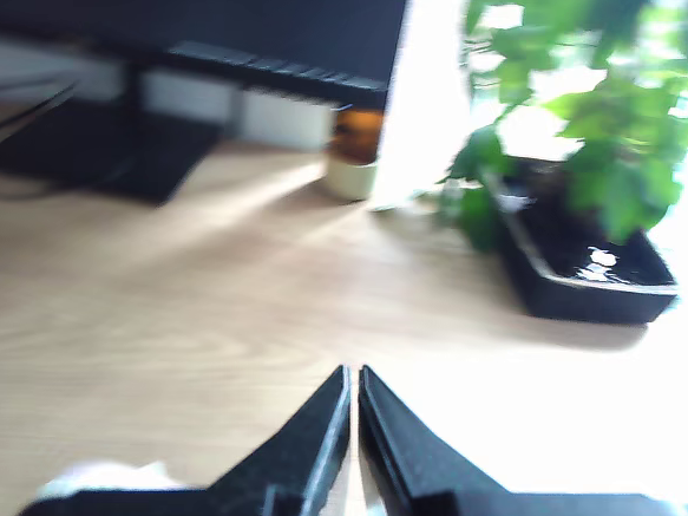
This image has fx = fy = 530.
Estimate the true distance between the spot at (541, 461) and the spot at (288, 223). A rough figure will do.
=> ~28 centimeters
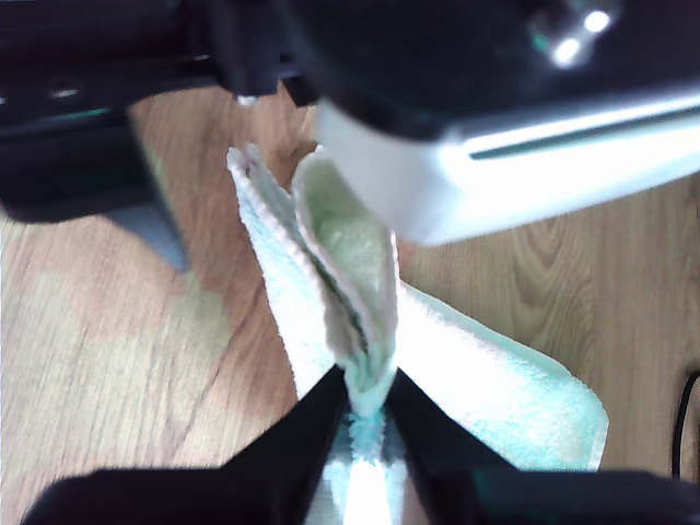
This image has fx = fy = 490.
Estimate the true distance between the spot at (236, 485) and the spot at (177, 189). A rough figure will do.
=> ~17 centimeters
